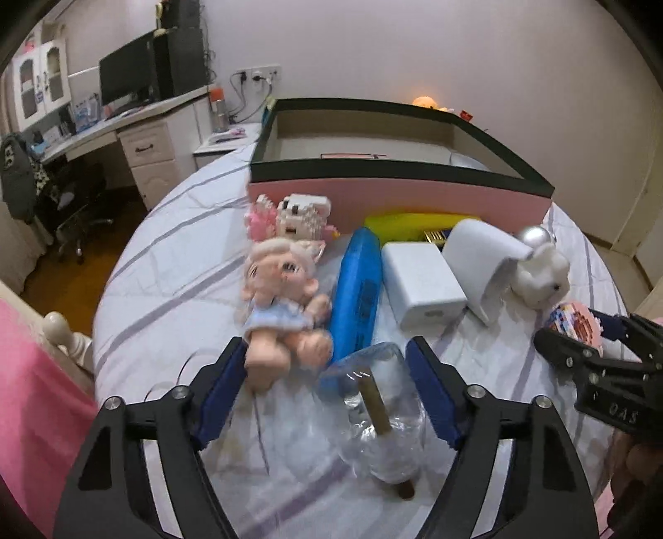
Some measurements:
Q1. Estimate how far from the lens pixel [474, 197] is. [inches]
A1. 6.7 inches

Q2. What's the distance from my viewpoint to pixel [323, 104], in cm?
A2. 30.2 centimetres

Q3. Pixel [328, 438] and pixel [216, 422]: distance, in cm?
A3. 5.0 centimetres

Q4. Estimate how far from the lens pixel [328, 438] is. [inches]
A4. 3.7 inches

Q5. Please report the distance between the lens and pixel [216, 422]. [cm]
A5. 6.8 centimetres

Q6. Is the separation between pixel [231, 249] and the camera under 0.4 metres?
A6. yep

